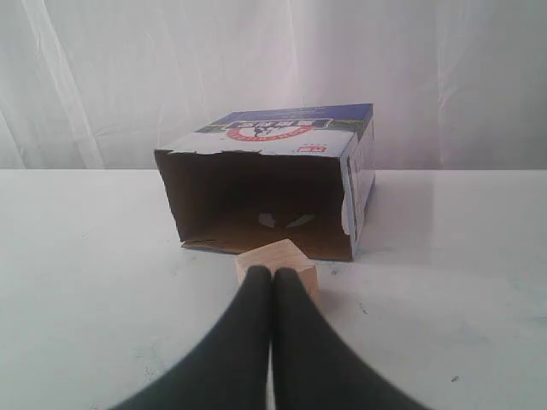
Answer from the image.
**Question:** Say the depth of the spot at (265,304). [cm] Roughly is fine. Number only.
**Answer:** 9

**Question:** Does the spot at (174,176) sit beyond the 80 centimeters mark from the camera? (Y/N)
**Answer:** N

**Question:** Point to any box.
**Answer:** (281,141)

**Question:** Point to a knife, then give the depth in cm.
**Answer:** Not in the image

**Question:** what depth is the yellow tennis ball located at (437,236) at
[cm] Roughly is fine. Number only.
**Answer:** No yellow tennis ball visible

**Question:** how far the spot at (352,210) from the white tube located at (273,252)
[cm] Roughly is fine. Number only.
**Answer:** Not in the image

